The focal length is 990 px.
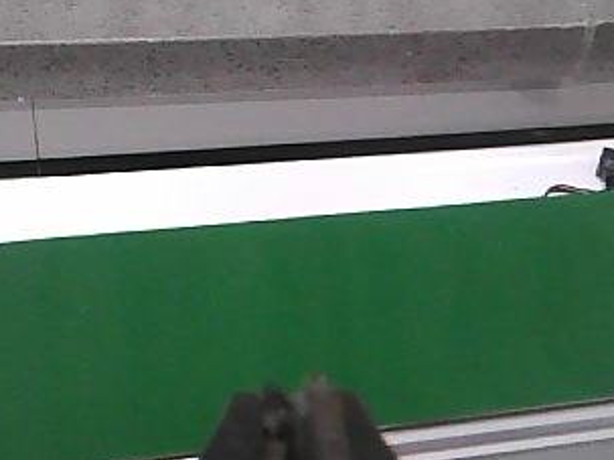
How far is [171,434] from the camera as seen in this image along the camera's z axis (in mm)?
377

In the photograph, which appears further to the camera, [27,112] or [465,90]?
[465,90]

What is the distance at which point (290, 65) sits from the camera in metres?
0.644

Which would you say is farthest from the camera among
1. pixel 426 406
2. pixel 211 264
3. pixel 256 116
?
pixel 256 116

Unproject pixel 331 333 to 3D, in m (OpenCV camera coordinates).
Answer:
(0.011, 0.045, 0.432)

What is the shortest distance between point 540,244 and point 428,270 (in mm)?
64

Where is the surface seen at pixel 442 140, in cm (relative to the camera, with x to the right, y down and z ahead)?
(9.9, -6.5, 72.3)

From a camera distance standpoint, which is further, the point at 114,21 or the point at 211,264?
the point at 114,21

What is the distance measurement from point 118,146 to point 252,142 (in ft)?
0.300

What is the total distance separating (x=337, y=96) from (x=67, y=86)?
17.9cm

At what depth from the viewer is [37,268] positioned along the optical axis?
0.457m

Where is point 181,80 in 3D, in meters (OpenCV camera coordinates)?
(-0.080, -0.096, 0.633)

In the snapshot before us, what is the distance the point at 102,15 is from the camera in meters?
0.637

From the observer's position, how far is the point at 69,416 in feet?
1.251

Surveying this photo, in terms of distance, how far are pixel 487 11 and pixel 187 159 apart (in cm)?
22.9

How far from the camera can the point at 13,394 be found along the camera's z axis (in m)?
0.390

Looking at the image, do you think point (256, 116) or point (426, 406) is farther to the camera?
point (256, 116)

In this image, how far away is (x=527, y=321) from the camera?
445mm

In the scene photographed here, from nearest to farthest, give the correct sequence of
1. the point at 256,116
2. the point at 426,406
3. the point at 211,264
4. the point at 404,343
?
the point at 426,406, the point at 404,343, the point at 211,264, the point at 256,116

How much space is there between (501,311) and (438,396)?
6.7cm

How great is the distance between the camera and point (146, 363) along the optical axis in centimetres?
40.9

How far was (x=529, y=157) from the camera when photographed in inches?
28.08

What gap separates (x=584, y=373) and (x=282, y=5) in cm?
35.5
